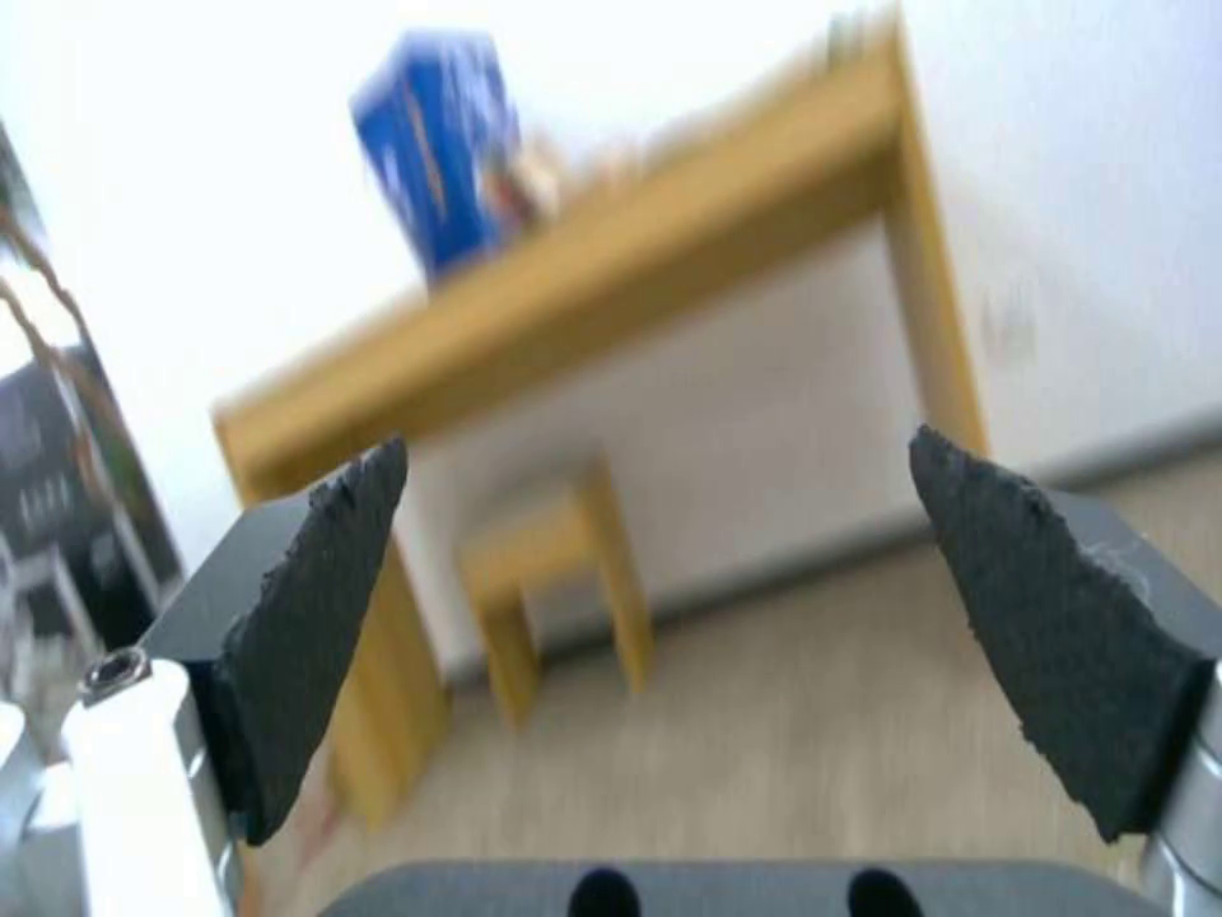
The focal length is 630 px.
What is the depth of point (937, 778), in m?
0.892
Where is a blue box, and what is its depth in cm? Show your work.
Position in the image: (441, 144)
Edge pixels: (373, 173), (517, 125)
Size in pixels = sqrt((517 - 373)^2 + (173 - 125)^2) = 152 px
True size ≈ 28.1 cm
Depth = focal length * true size / size in pixels = 630 * 28.1 / 152 = 116.5 cm
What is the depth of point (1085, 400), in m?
1.283
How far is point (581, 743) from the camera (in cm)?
135.4
